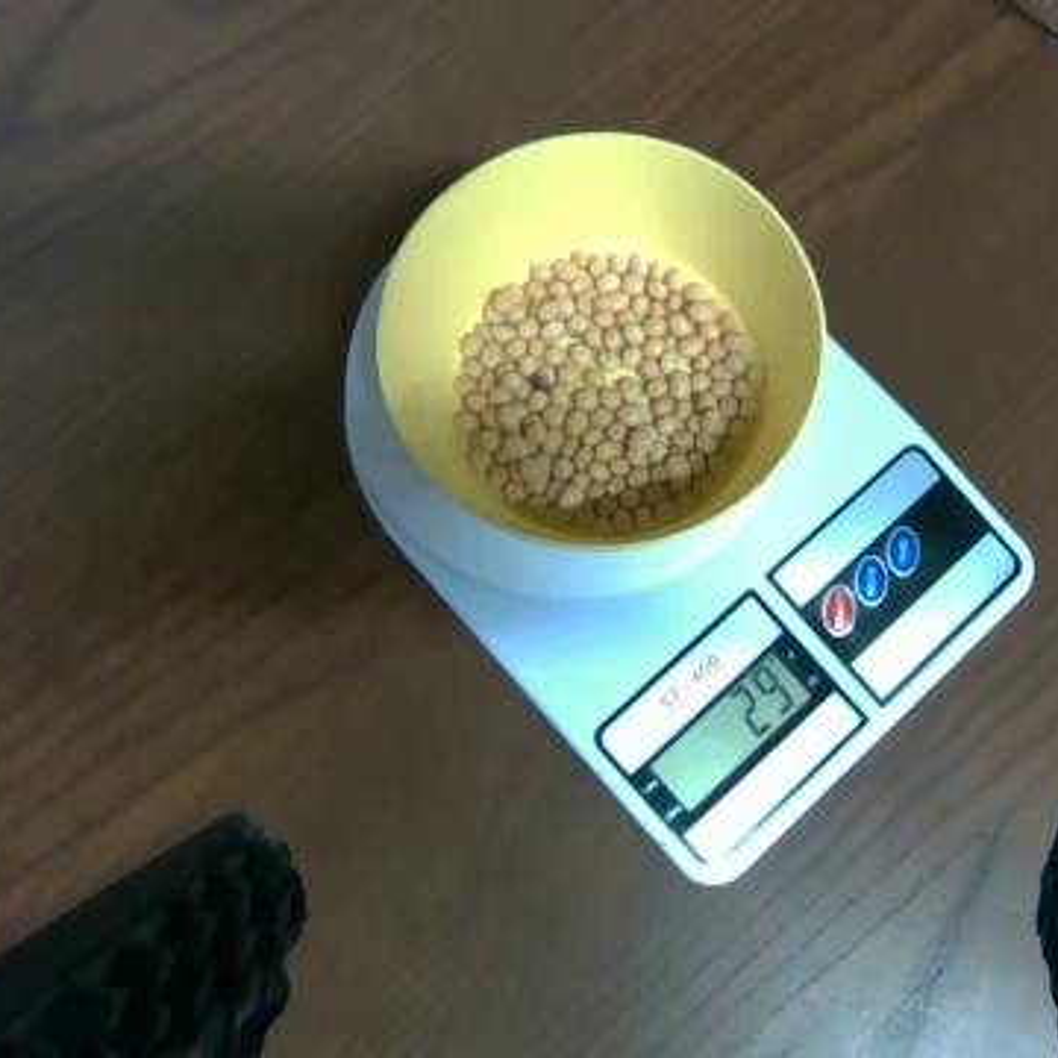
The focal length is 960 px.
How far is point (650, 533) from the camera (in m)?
0.28
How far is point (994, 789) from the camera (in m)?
0.31
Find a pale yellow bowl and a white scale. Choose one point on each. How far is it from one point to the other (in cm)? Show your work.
Pale yellow bowl: pixel (595, 189), depth ≈ 28.1 cm
White scale: pixel (727, 656), depth ≈ 29.7 cm
Difference across the image ≈ 14.5 cm
Depth difference = 29.7 - 28.1 = 1.6 cm
Straight-line distance = sqrt(difference across the image^2 + depth difference^2) = sqrt(14.5^2 + 1.6^2) = 14.6 cm
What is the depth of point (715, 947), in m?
0.30
